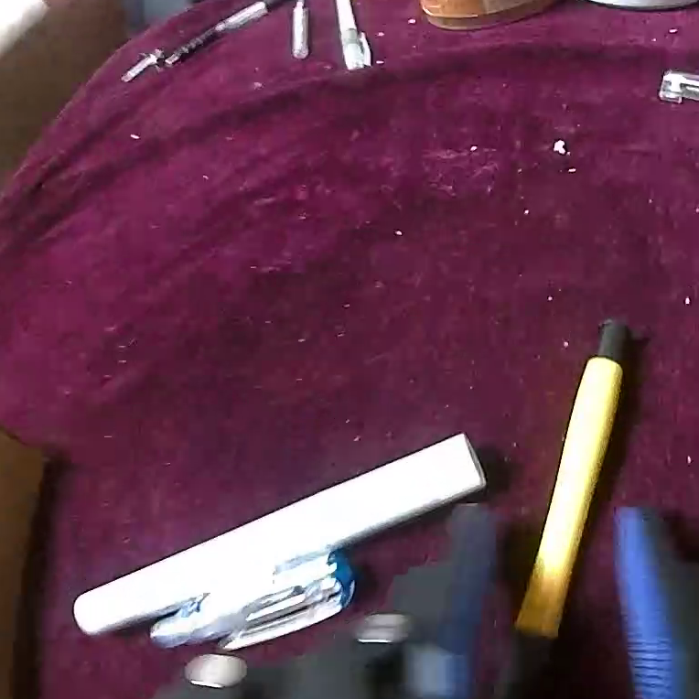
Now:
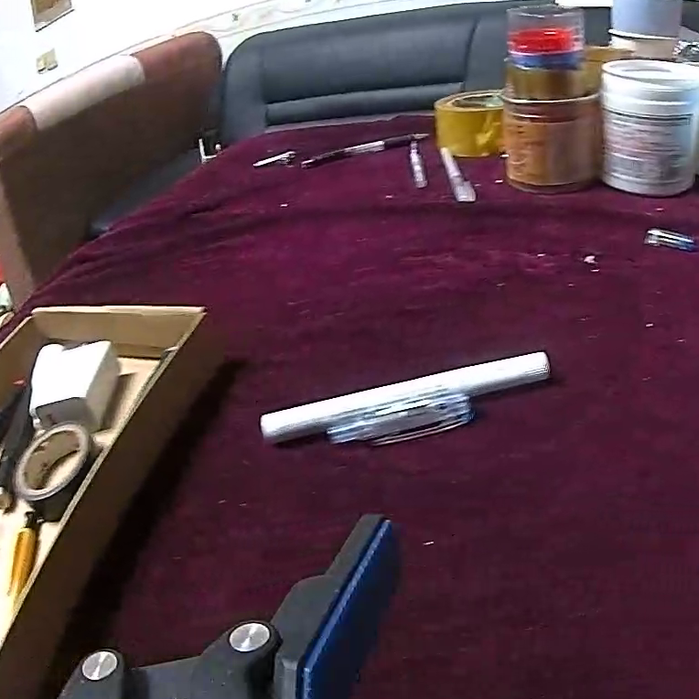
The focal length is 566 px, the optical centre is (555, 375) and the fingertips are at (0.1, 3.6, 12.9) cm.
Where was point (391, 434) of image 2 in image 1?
[238, 630]
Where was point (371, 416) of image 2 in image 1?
[197, 610]
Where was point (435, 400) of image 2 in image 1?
[284, 577]
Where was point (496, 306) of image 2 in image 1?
[397, 285]
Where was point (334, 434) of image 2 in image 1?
[160, 637]
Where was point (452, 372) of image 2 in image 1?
[312, 503]
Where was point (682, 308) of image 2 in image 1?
out of view
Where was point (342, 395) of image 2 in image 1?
[169, 555]
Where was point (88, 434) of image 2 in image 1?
out of view
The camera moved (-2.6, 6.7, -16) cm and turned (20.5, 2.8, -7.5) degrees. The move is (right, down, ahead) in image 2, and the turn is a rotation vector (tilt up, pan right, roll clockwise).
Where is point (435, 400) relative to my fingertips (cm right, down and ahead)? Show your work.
Same point in image 1: (284, 577)
Lens distortion: noticeable, but triangulation still works here
Corrected for the turn = (284, 577) rotated by (-20.5, -2.8, 7.5) degrees = (138, 809)
Shift in y = 809 - 400 = 409 px
Pixels from centre = 809 - 375 = 434 px
Depth = (focal length · move down - pixels from centre · move ahead) / shift = (566 · 6.7 - 434 · (-16)) / 409 = (3792.2 - (-6944)) / 409 = 10736.2 / 409 = 26.2 cm
Right of the camera ≈ -5.7 cm
Down from the camera ≈ 1.2 cm
From the fingertips = (right, down, depth) - fingertips = (-5.7, 1.2, 26.2) - (0.1, 3.6, 12.9) = (-5.8, -2.4, 13.3) cm
Between the fingers? no
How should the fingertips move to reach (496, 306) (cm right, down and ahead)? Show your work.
Same point in image 1: (397, 285)
Lens distortion: small
Corrected for the turn = (397, 285) rotated by (-20.5, -2.8, 7.5) degrees = (366, 467)
Shift in y = 467 - 306 = 161 px
Pixels from centre = 467 - 375 = 92 px
Depth = (focal length · move down - pixels from centre · move ahead) / shift = (566 · 6.7 - 92 · (-16)) / 161 = (3792.2 - (-1472)) / 161 = 5264.2 / 161 = 32.7 cm
Right of the camera = (x - centre x) · depth / focal length = (496 - 555) · 32.7 / 566 = -3.4 cm
Down from the camera = (y - centre y) · depth / focal length = (306 - 375) · 32.7 / 566 = -4.0 cm
From the fingertips = (right, down, depth) - fingertips = (-3.4, -4.0, 32.7) - (0.1, 3.6, 12.9) = (-3.5, -7.6, 19.8) cm
Between the fingers? no
